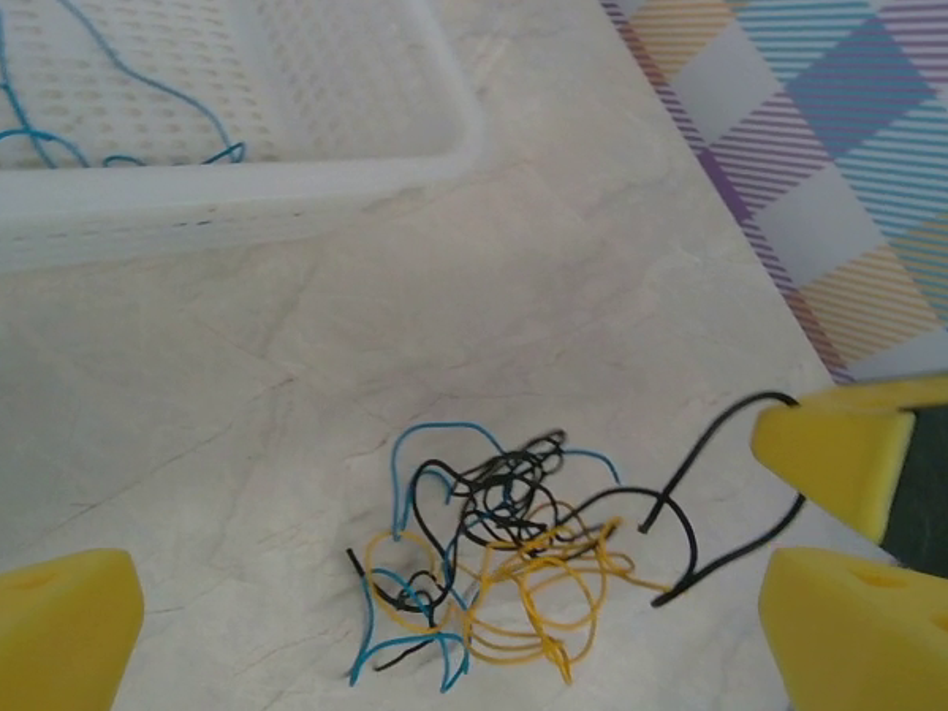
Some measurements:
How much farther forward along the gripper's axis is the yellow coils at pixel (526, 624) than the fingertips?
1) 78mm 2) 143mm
2
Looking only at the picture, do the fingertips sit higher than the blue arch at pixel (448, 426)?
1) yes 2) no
2
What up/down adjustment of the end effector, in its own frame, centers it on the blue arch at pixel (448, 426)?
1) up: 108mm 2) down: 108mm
2
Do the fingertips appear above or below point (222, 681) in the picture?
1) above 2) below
1
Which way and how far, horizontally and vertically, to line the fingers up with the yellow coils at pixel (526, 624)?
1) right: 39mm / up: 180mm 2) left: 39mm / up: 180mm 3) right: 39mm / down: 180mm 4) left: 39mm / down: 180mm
3
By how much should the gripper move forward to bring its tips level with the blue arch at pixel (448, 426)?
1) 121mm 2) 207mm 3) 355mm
2
